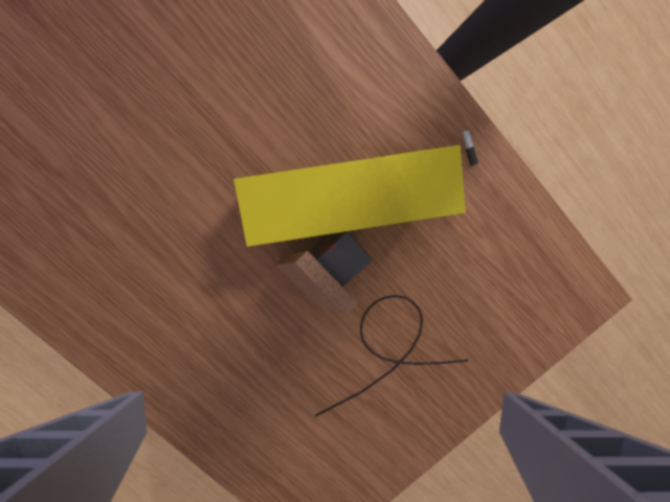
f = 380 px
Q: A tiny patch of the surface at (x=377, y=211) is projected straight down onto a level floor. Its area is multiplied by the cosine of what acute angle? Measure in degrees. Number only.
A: 0
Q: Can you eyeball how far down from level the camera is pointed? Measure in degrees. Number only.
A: 79
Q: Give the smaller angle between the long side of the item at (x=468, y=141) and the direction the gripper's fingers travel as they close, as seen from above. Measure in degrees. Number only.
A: 69
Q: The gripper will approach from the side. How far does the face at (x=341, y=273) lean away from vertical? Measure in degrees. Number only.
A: 90
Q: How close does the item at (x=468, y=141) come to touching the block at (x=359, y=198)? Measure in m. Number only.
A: 0.056
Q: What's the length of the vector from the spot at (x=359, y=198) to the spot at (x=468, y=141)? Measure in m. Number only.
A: 0.209
